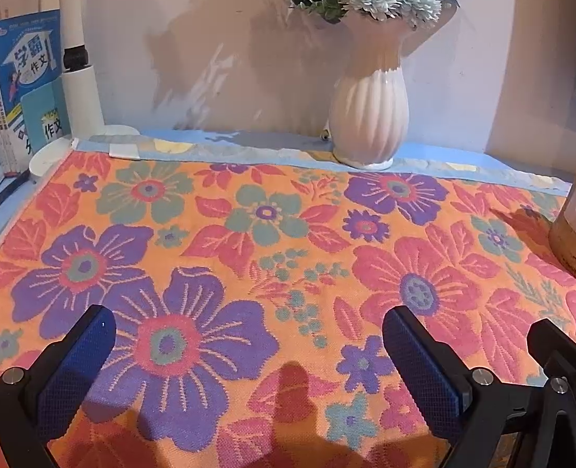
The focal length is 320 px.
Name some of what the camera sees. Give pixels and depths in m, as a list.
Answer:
- lamp post (79, 66): 0.299 m
- floral towel (251, 243): 0.233 m

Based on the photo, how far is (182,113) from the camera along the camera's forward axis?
0.416m

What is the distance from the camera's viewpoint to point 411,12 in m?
0.230

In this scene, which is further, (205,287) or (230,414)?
(205,287)

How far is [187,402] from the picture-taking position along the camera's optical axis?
0.447 feet

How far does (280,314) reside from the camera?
7.35 inches

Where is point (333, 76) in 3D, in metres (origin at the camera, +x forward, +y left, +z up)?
(0.388, -0.066, 0.209)

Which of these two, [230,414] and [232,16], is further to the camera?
[232,16]

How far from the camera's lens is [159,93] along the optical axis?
39.5 cm

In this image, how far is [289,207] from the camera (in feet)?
0.894

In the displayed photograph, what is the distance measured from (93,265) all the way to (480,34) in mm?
544

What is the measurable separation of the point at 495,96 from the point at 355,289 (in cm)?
42.1

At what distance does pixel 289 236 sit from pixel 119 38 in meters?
0.369

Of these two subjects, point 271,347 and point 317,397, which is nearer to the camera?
point 317,397

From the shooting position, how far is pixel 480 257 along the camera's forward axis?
0.784ft

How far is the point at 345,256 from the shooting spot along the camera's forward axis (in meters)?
0.231

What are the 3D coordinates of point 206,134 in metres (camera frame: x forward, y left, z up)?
(0.420, 0.113, 0.139)

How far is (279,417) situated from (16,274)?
0.692 feet
